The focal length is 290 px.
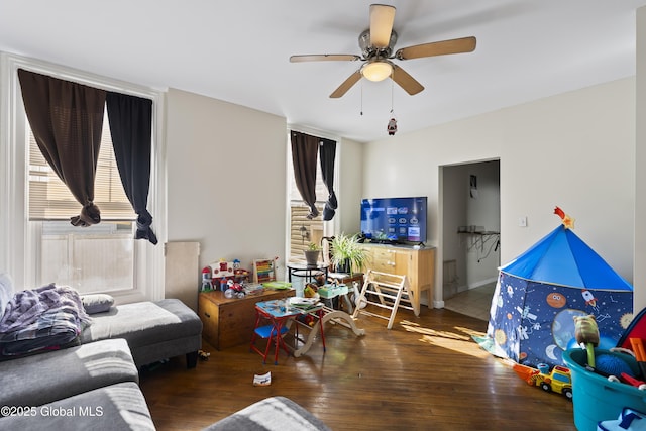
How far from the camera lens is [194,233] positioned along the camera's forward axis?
10.3 feet

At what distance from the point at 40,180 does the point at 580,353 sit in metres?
4.29

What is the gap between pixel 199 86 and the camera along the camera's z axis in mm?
2918

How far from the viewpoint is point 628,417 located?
142 centimetres

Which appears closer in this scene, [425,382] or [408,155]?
[425,382]

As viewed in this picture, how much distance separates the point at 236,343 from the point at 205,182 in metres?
1.72

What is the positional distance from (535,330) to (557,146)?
192cm

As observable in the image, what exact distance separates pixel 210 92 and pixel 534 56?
2.97 metres

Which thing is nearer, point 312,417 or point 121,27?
point 312,417

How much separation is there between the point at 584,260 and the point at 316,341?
2.46 metres

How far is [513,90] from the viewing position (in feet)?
9.63

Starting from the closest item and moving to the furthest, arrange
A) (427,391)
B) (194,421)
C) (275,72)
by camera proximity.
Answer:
(194,421), (427,391), (275,72)

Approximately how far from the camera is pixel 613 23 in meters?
1.90

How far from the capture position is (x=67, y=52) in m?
2.30

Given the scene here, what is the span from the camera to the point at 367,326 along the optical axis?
3.39 metres

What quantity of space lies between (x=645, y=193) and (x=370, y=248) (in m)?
2.94

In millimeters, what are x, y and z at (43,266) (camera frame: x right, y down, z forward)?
(-2399, 443, 2488)

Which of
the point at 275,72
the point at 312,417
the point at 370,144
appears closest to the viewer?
the point at 312,417

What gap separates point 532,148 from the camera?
321 cm

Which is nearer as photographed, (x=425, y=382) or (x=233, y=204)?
(x=425, y=382)

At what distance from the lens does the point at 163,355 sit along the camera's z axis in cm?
221

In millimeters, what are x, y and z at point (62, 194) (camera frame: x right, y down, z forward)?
(-2298, -187, 2549)

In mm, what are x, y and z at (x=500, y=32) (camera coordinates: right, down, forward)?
(1223, -1262, 1999)
